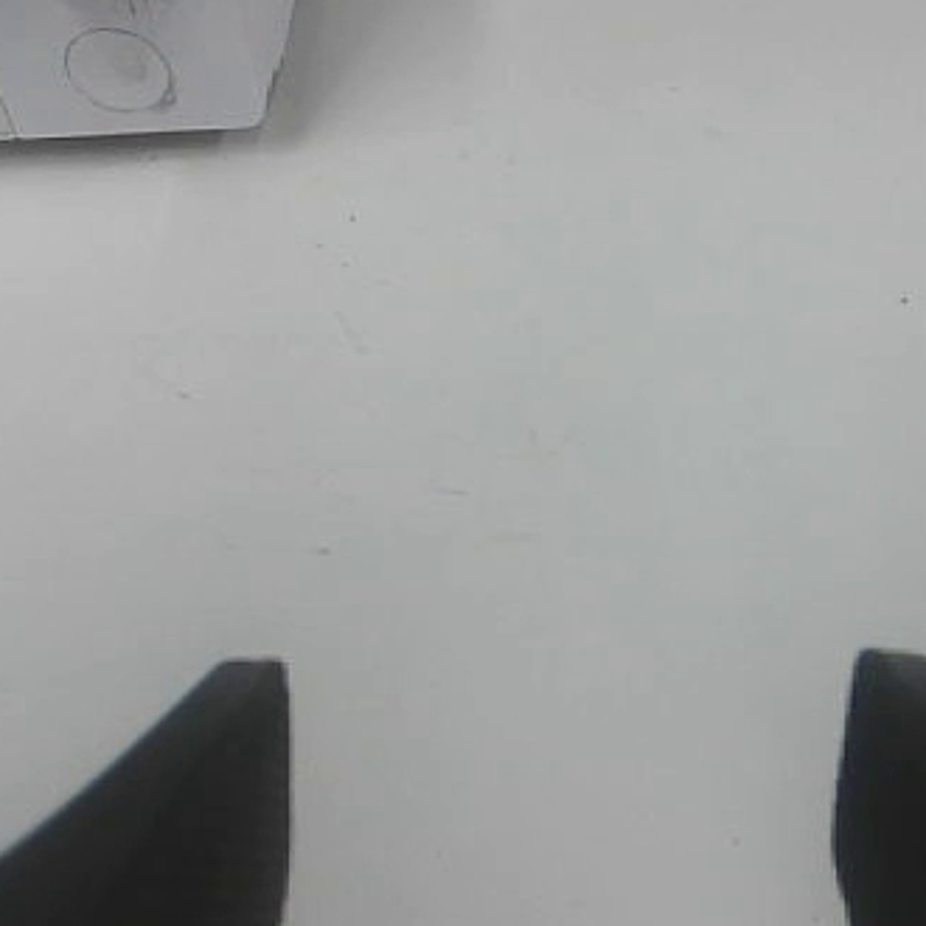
Before approaching the button at (119, 68), the arm must first move 5.9 in to the left and 0.1 in up.
Measured along the approach axis, the fingertips are short of the button at (119, 68) by 16.2 in.
